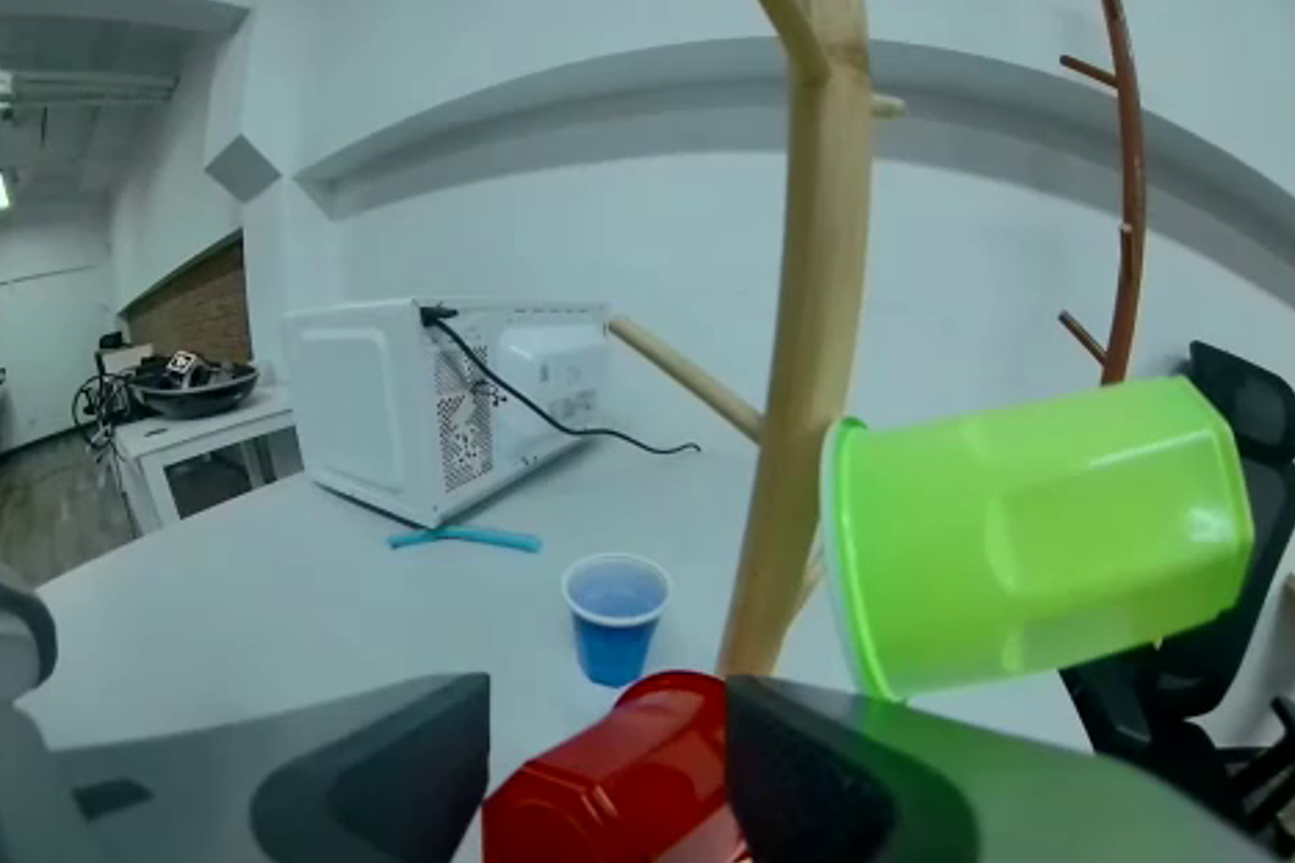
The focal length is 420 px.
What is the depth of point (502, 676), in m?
0.287
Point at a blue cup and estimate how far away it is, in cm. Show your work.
Position in the image: (615, 596)
Edges: (586, 673), (626, 558)
Apparent size = √((626 - 586)² + (673 - 558)²) = 122 px
True size ≈ 8.7 cm
Distance from the camera = focal length · true size / apparent size = 420 · 8.7 / 122 = 30.0 cm
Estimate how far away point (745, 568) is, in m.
0.125
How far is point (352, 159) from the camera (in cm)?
99.2
